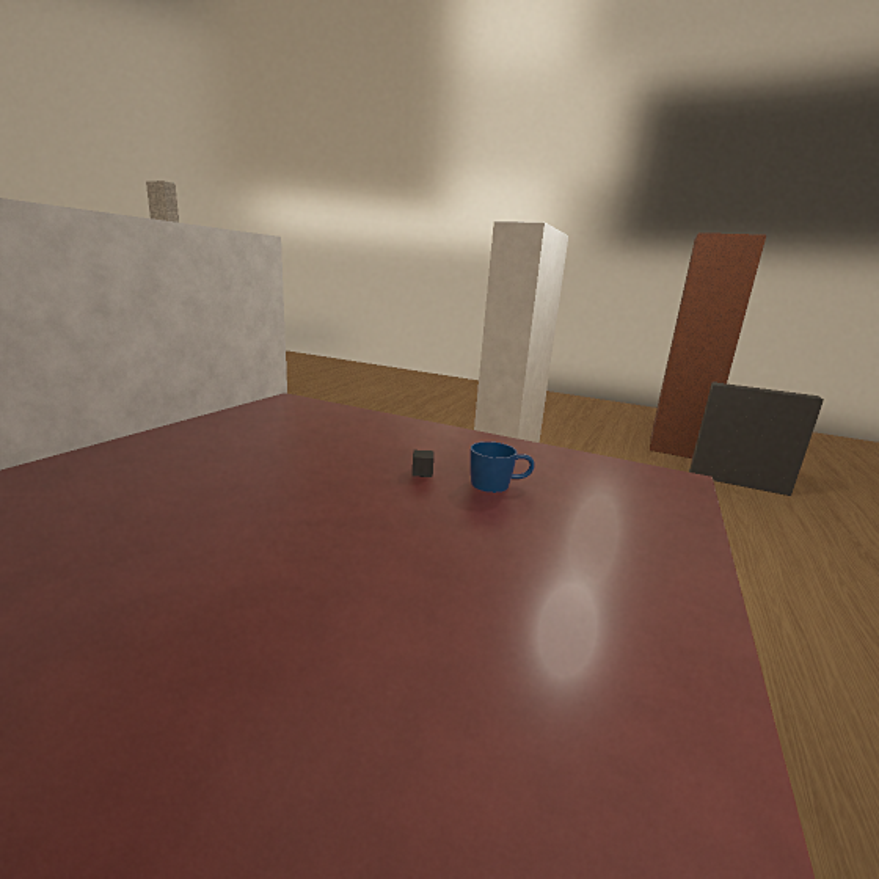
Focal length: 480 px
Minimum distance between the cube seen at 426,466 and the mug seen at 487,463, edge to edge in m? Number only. 0.071
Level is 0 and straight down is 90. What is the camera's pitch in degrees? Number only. 19
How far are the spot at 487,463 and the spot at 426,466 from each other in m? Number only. 0.131
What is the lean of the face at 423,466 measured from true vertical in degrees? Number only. 1
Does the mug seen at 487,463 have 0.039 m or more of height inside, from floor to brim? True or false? true
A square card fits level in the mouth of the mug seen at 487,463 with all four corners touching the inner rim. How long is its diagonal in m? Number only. 0.083
